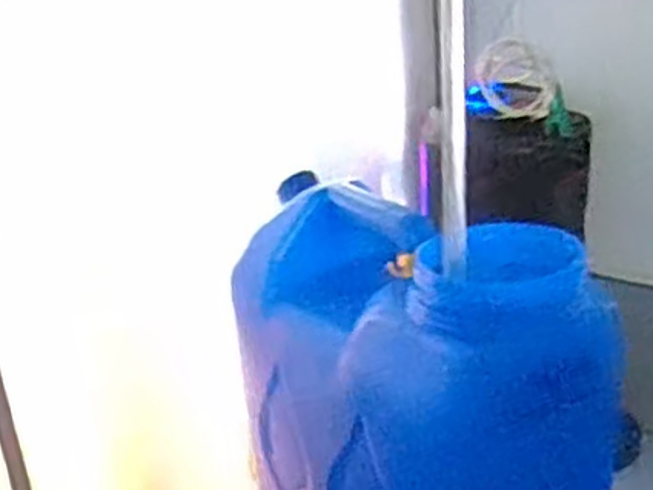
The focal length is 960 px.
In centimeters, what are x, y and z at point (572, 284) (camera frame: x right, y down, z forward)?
(16.7, 2.8, 64.9)

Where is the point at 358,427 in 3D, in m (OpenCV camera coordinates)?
(0.024, 0.137, 0.706)

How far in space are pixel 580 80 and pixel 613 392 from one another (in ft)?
1.496

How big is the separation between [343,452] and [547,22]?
20.94 inches

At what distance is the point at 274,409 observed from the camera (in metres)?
0.769

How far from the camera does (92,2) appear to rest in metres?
0.745

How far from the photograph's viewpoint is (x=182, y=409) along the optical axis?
863 mm

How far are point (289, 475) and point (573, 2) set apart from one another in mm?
560

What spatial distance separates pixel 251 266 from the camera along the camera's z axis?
0.791 metres

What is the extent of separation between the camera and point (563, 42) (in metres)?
1.025

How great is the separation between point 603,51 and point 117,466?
63.1 centimetres

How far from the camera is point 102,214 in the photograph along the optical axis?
81.2 centimetres

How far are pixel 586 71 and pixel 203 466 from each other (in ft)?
1.848

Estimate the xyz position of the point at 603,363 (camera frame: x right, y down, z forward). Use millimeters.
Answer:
(195, 84, 667)

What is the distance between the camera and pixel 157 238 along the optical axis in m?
0.839

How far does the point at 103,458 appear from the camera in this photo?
31.91 inches

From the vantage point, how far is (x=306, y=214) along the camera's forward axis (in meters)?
0.781
